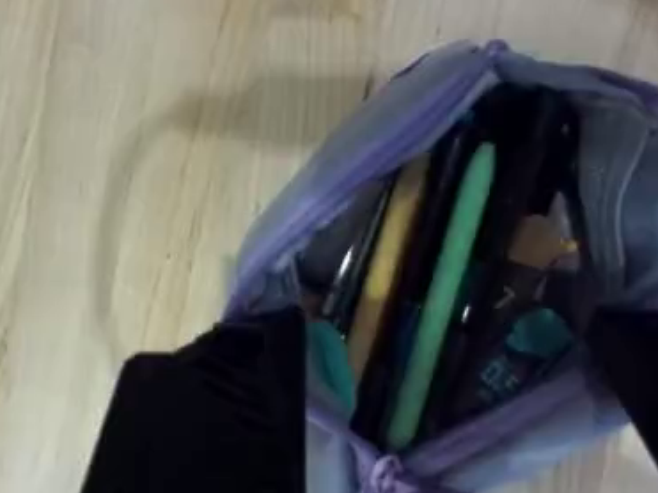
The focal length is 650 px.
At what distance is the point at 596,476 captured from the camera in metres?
0.27

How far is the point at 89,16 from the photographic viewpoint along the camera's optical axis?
0.913 ft

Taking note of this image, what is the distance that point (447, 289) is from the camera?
228 millimetres

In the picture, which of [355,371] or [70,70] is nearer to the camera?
[355,371]

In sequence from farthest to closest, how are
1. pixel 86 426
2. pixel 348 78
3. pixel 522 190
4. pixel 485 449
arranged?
pixel 86 426, pixel 348 78, pixel 522 190, pixel 485 449

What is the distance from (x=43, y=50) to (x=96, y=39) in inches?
0.98

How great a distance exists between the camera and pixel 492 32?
0.26 m

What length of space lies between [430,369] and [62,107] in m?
0.19

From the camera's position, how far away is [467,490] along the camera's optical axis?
205mm

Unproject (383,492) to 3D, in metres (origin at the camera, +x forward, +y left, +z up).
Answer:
(0.208, -0.018, -0.080)

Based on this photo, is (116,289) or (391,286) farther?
(116,289)

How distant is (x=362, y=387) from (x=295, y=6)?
0.512 feet

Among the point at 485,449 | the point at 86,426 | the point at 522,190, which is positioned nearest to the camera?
the point at 485,449

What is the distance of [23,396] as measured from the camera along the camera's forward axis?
0.29 m

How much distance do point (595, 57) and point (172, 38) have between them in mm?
171

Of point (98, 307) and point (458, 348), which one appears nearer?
point (458, 348)

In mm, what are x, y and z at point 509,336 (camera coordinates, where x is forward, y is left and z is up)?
(233, -65, -32)

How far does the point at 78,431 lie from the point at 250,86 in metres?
0.18

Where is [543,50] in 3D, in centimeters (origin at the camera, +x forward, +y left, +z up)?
(26.2, -8.4, 7.7)

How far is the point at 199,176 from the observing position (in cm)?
27.9

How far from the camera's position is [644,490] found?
26.9 centimetres

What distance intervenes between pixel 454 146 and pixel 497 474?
0.11 metres

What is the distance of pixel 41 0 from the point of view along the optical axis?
280 millimetres
